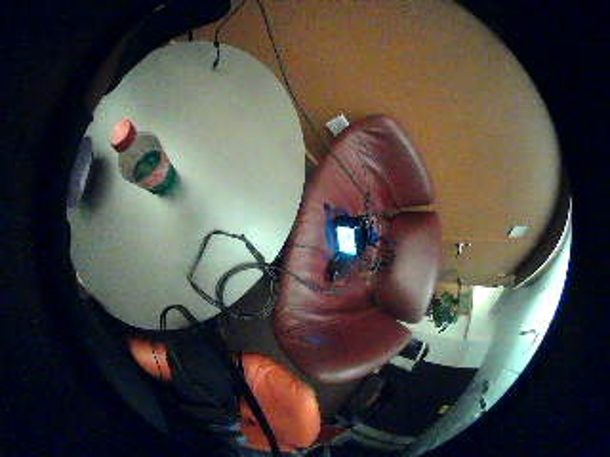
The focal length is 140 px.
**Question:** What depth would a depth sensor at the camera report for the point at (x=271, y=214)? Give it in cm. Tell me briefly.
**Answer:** The camera is 37.6 cm from the point at (x=271, y=214).

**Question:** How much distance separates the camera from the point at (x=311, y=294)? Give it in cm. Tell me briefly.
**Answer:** Estimated at 42.5 cm.

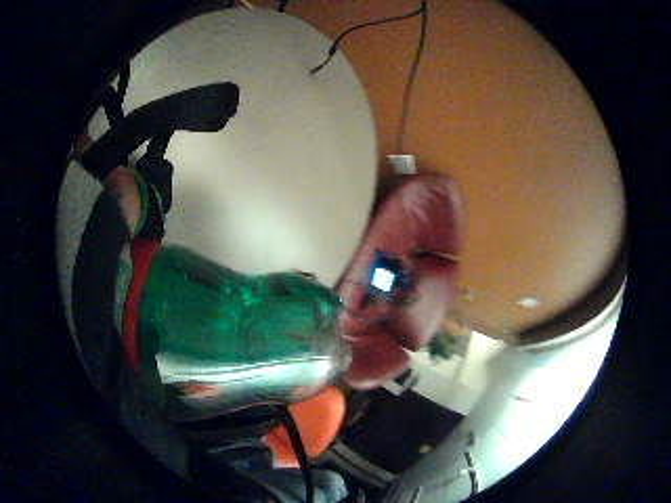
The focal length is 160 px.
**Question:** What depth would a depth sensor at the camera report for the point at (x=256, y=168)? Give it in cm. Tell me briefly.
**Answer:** The camera is 28.4 cm from the point at (x=256, y=168).

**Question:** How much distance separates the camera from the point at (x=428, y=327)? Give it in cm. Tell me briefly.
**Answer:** Estimated at 66.4 cm.

